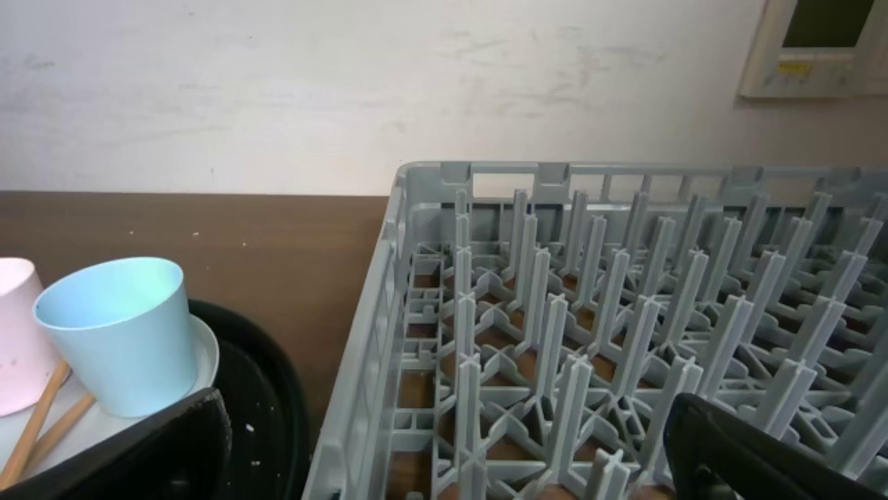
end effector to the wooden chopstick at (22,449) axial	4.1 inches
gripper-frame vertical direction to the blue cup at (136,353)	down
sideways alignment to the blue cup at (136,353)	7.0 inches left
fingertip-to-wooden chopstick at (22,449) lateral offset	9.0 inches left
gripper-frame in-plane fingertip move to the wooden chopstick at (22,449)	9.0 inches left; 5.1 inches down
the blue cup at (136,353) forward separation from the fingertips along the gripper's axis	5.5 inches
